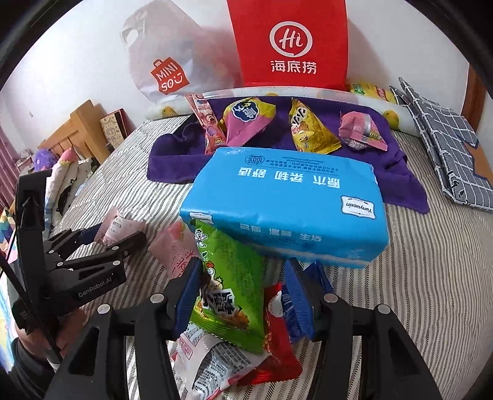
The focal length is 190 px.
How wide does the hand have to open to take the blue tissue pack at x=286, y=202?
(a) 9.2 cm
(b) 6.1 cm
a
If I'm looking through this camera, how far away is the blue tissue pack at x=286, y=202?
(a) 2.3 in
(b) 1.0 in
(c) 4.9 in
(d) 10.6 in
c
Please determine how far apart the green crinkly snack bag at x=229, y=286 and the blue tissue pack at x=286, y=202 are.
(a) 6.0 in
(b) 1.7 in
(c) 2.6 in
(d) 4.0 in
c
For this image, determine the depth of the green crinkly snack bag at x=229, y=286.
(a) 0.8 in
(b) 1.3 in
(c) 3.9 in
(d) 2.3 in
c
